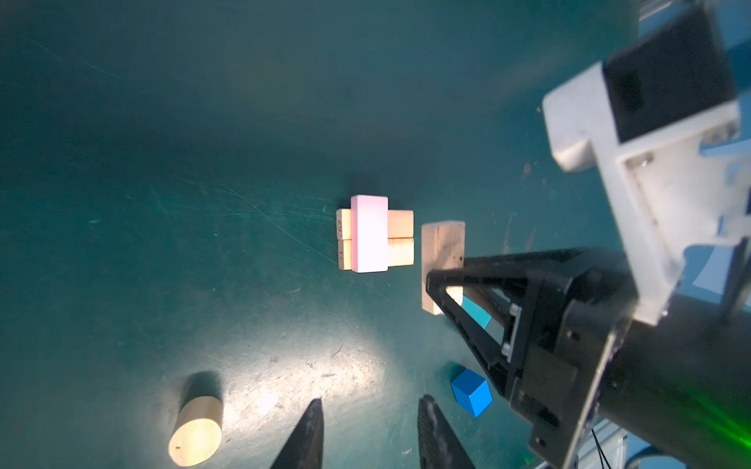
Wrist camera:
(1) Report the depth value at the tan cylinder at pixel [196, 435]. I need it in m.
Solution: 0.174 metres.
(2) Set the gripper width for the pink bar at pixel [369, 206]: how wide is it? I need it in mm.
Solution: 31 millimetres.
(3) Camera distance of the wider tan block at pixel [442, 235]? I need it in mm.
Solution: 165 millimetres.
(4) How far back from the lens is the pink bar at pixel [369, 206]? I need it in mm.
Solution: 219 millimetres.
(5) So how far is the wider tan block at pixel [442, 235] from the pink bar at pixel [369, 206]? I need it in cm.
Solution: 7.6 centimetres.
